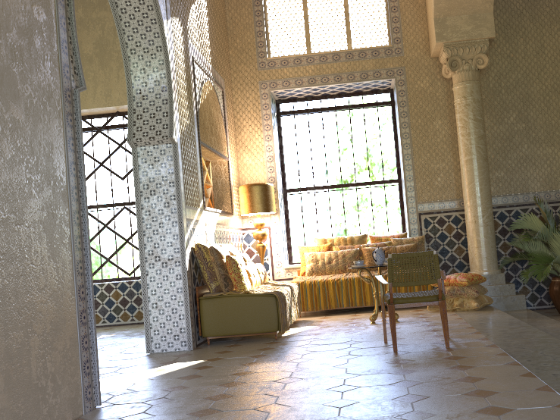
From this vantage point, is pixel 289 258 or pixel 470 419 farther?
pixel 289 258

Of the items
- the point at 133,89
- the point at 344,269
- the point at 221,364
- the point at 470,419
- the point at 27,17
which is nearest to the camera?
the point at 470,419

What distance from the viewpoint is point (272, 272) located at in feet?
49.0

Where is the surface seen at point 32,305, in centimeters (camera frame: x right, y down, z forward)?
(-200, 78, 557)

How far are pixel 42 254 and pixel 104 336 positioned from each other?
7752 mm

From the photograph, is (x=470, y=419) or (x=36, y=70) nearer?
(x=470, y=419)

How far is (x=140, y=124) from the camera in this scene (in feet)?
33.4

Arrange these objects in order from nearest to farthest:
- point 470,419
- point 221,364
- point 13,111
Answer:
point 470,419, point 13,111, point 221,364

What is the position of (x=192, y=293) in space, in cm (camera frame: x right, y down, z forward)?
(-133, 129, 1040)

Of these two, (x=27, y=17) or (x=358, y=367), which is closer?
(x=27, y=17)

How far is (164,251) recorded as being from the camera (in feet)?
33.3

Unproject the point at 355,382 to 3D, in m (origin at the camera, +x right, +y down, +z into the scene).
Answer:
(0.75, 1.70, 6.57)

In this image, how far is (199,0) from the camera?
42.0 ft

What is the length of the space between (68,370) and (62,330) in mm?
370

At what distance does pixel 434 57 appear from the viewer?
14.7 metres

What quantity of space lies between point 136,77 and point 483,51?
7.27 m

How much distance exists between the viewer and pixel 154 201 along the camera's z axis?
10.2 meters

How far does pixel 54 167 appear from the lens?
618 centimetres

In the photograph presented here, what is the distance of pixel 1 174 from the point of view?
5294 millimetres

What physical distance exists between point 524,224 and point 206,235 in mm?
6391

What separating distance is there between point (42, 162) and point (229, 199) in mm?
8100

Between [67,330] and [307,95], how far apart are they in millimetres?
10715

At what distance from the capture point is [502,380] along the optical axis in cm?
599
